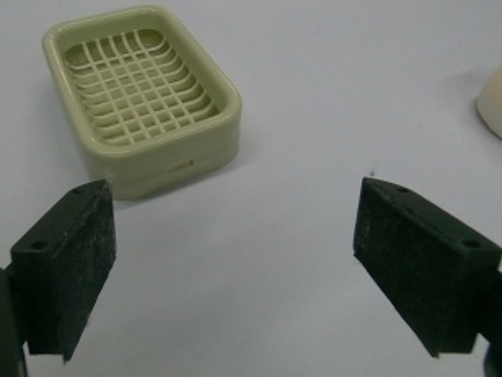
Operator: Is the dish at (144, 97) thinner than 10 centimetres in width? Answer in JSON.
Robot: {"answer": true}
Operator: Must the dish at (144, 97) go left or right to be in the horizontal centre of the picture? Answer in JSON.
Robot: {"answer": "right"}
